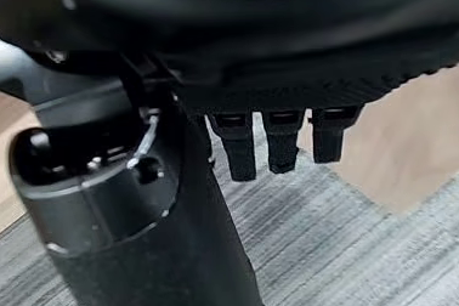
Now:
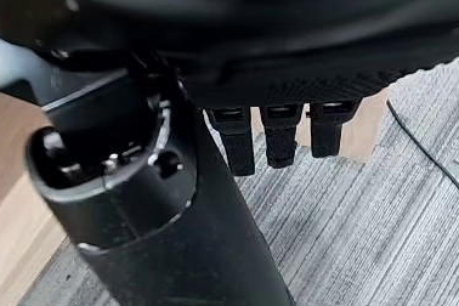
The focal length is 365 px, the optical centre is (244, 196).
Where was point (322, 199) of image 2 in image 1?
[335, 234]
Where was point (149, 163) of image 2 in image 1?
moved
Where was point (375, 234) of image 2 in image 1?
[376, 289]
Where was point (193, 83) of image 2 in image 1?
on the gripper
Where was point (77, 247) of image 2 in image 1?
on the gripper
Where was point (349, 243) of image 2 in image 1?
[347, 288]
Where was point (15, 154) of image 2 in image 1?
hidden
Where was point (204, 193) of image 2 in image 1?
on the gripper
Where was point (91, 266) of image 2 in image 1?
on the gripper
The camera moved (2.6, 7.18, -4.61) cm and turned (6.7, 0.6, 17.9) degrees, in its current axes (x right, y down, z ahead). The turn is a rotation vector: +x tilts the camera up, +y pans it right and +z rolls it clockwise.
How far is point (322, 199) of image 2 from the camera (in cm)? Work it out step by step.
In image 1: (335, 234)
Lens distortion: small
Without the rotation = (335, 234) rotated by (-6.7, -0.6, -17.9) degrees = (346, 247)
Disparity in y = 247 - 199 = 48 px
Pixels from centre = 247 - 196 = 51 px
Depth = (focal length * move down - pixels from centre * move ahead) / disparity = (365 * 7.18 - 51 * (-4.61)) / 48 = (2620.7 - (-235.11)) / 48 = 2855.81 / 48 = 59.5 cm
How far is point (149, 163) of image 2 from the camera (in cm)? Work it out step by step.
In image 1: it moved, so can't triangulate
Estimated depth: about 7.4 cm
